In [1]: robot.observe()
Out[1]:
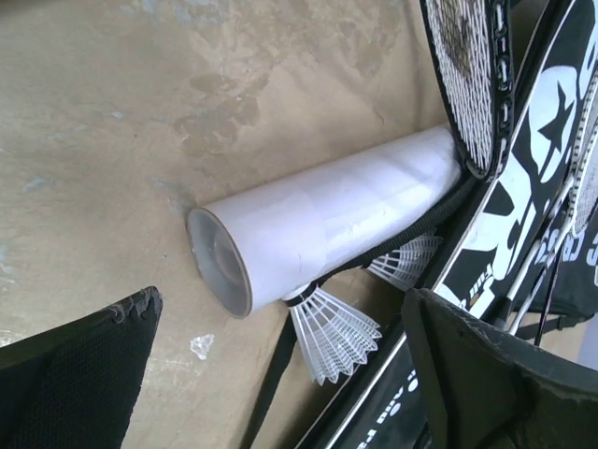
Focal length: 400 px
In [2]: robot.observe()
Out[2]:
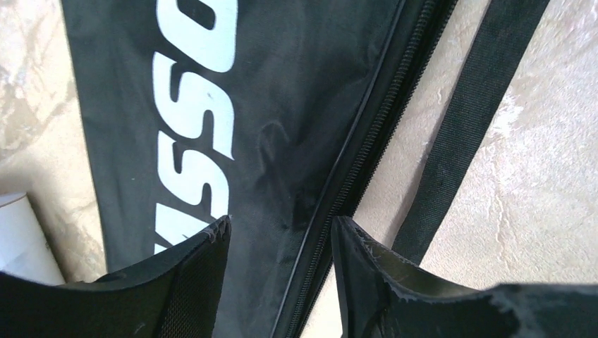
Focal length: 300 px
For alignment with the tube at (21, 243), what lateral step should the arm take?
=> Left 7.2 inches.
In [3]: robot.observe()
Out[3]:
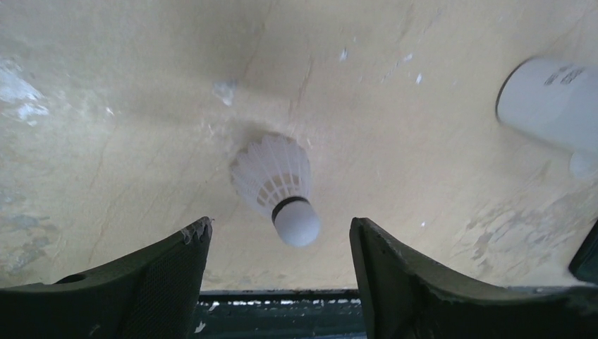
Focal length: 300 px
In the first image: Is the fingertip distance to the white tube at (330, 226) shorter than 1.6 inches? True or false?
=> False.
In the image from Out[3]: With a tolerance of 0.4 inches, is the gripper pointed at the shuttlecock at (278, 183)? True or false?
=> False.
